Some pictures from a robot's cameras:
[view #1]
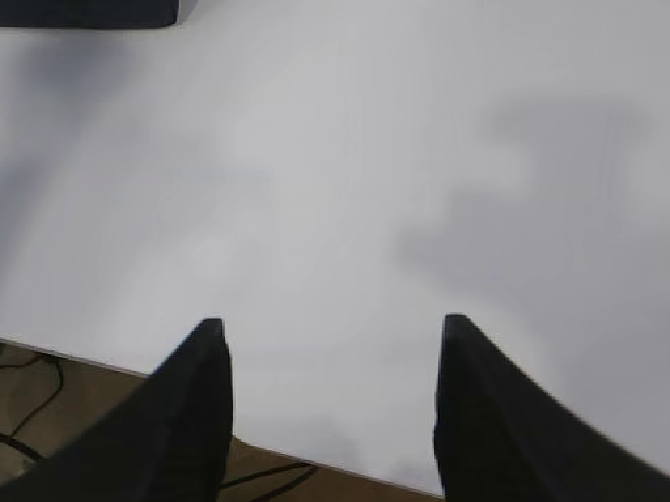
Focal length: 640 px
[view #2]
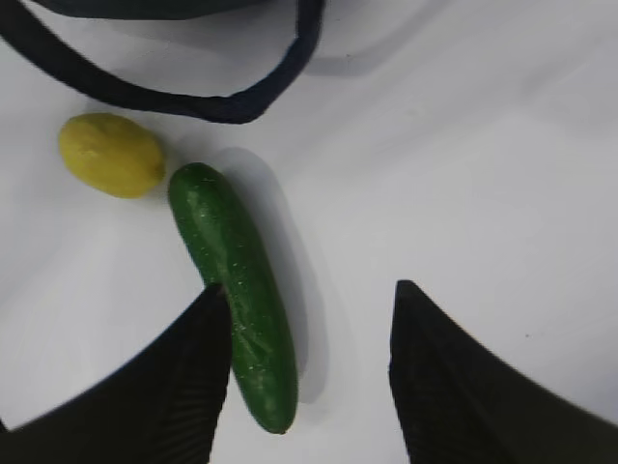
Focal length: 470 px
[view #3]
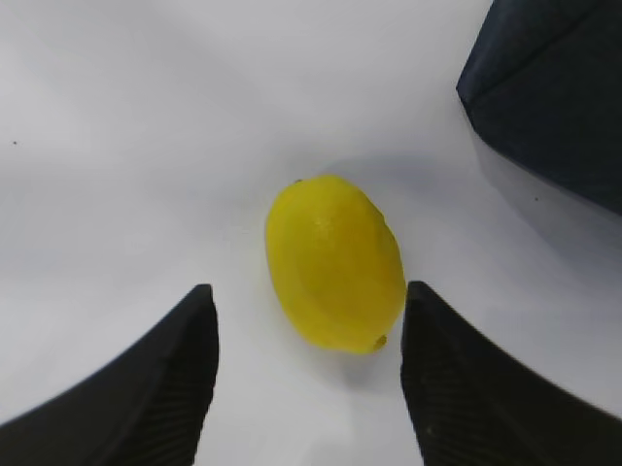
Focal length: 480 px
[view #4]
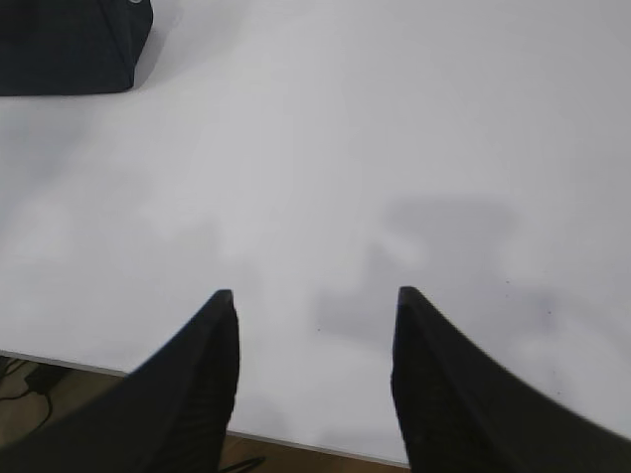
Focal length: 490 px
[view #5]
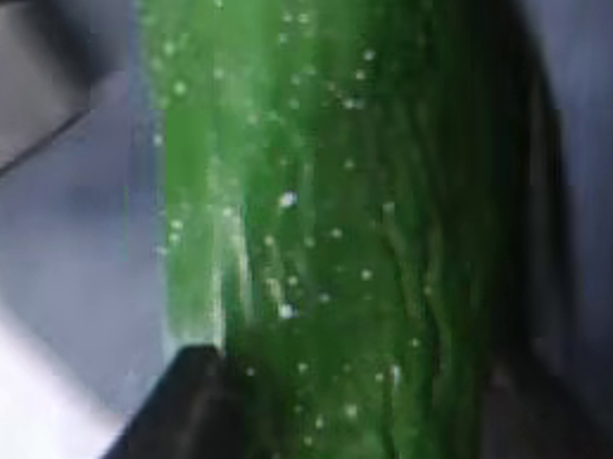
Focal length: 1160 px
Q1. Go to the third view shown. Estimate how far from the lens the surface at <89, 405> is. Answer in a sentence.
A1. In camera coordinates, the surface at <89, 405> has a depth of 69 mm.

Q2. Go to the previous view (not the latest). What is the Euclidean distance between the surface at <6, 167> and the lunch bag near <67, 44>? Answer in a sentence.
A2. The surface at <6, 167> and the lunch bag near <67, 44> sit about 128 mm from each other.

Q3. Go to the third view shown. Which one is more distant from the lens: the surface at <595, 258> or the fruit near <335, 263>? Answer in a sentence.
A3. Of the surface at <595, 258> and the fruit near <335, 263>, the one with the larger depth is the surface at <595, 258>.

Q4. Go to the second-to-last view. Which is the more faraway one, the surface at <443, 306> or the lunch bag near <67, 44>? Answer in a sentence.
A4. Of the pair the surface at <443, 306> and the lunch bag near <67, 44>, the one farther out is the lunch bag near <67, 44>.

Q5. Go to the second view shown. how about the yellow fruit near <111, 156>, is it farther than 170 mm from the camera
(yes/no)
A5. yes

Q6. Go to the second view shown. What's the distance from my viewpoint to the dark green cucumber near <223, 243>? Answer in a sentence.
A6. Seen from the camera, the dark green cucumber near <223, 243> lies at a depth of 288 mm.

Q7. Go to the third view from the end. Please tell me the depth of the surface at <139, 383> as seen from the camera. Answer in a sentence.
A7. The photo places the surface at <139, 383> at a depth of 75 mm.

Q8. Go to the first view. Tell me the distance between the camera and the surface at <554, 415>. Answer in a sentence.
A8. The distance between the lens and the surface at <554, 415> is 86 mm.

